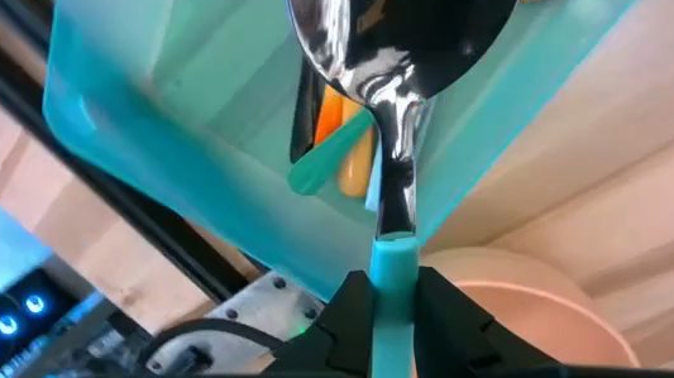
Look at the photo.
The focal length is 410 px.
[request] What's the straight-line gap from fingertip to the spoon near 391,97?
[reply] 1.9 inches.
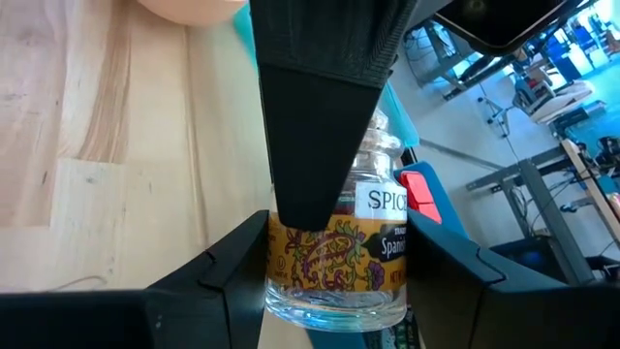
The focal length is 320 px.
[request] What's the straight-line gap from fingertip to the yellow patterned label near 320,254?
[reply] 1.2 inches.
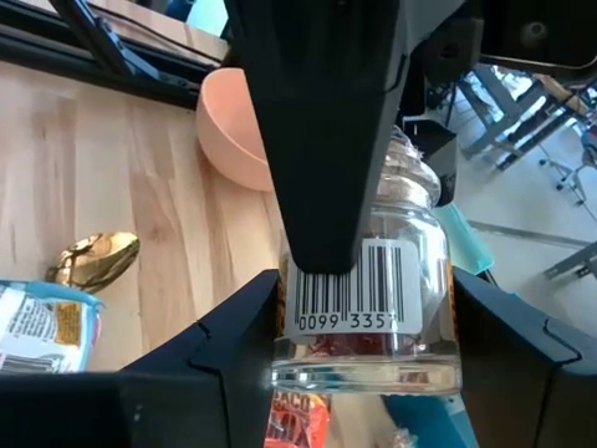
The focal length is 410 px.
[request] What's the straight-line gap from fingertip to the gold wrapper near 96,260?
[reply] 9.9 inches.
